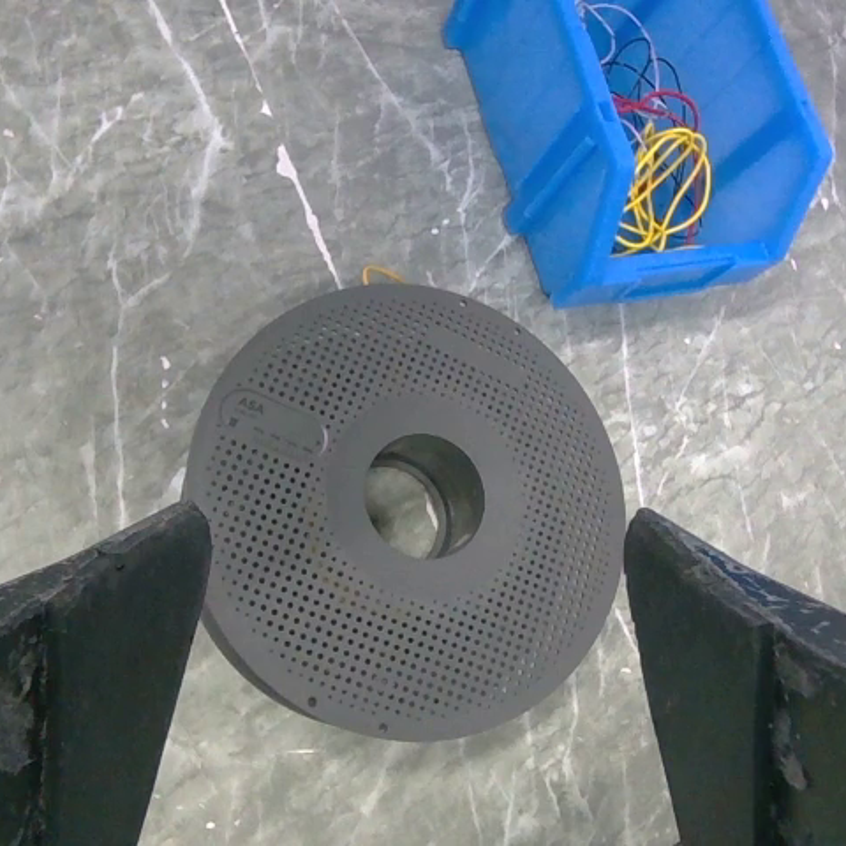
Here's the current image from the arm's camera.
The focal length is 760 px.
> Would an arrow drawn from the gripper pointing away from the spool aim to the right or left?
Right
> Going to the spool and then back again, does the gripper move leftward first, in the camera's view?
Yes
